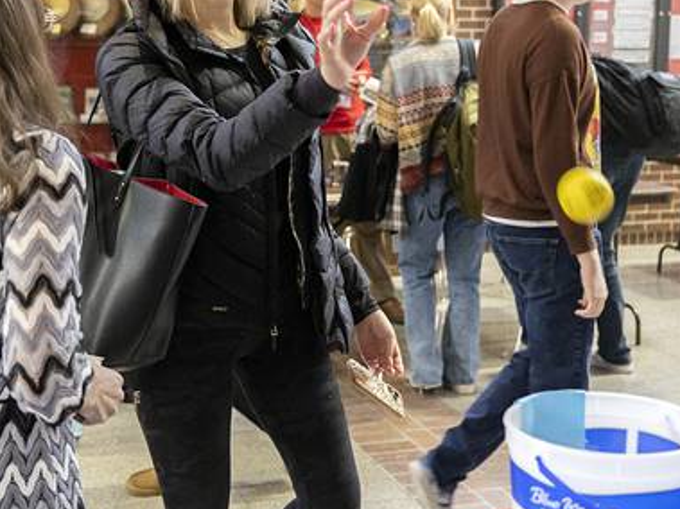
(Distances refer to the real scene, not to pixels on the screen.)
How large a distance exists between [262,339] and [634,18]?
6780 millimetres

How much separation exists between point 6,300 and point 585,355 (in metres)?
1.97

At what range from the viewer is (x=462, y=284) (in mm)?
4976

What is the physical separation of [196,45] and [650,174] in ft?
23.5

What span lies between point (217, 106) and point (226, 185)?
23 centimetres

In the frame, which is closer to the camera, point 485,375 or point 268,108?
point 268,108

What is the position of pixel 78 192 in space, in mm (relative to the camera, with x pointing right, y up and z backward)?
(-331, 78, -1443)

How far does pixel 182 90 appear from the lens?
1940 mm

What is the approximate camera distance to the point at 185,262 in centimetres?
201

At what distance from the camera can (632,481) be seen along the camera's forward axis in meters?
1.09

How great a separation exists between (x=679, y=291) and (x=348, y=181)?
2801 millimetres

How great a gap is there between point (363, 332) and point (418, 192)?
2513 millimetres

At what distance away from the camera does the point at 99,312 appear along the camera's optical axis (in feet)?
6.38

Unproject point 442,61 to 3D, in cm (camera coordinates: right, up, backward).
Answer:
(41, 78, -473)

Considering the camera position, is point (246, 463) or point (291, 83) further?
point (246, 463)

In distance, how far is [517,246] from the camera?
10.2ft

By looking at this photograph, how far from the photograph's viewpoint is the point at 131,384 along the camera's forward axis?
2.11 metres

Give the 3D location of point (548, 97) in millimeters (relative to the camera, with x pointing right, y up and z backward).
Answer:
(513, 390, -2947)

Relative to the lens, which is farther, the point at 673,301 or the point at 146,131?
the point at 673,301

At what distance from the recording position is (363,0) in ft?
24.3

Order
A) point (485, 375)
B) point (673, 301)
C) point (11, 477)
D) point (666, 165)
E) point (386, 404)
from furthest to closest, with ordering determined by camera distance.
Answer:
point (666, 165) → point (673, 301) → point (485, 375) → point (386, 404) → point (11, 477)

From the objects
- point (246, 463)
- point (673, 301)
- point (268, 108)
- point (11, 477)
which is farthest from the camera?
point (673, 301)

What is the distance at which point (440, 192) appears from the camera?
4850 mm
